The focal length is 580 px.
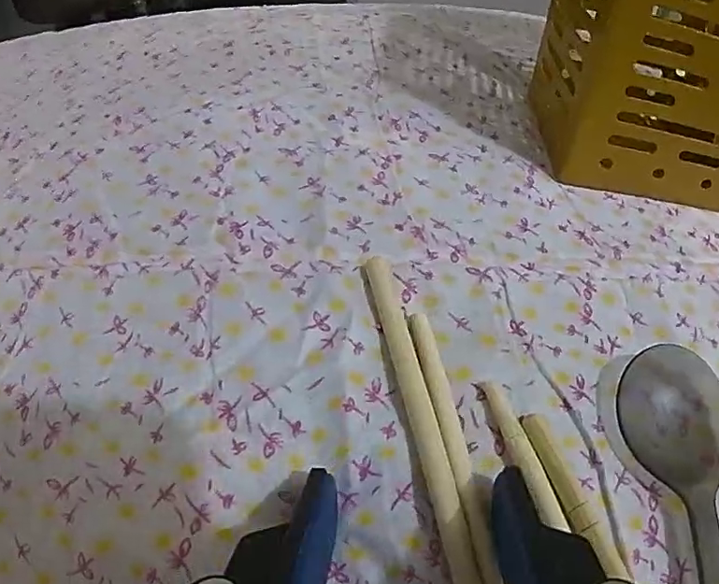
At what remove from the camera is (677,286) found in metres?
0.170

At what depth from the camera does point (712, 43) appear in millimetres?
155

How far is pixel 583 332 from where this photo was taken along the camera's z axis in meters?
0.155

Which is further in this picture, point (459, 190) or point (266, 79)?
point (266, 79)

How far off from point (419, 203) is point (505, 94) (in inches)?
3.80

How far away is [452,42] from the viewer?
0.277 m

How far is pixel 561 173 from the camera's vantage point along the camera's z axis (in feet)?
0.669

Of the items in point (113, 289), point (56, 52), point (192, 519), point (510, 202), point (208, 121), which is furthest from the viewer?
point (56, 52)

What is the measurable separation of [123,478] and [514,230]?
137mm

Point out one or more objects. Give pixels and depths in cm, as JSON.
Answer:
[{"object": "metal spoon", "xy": [677, 434], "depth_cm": 12.5}, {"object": "tablecloth", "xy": [35, 274], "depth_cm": 15.9}]

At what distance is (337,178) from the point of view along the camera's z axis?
0.194 meters

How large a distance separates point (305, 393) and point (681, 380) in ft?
0.320

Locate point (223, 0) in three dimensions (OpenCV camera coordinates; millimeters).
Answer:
(-227, -478, 842)

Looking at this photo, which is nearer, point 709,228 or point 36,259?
point 36,259

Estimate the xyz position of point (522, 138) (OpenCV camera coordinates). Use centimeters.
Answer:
(6.5, -6.4, 22.4)

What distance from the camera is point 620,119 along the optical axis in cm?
18.5

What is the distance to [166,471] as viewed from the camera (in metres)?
0.122

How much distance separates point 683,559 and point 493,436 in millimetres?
57
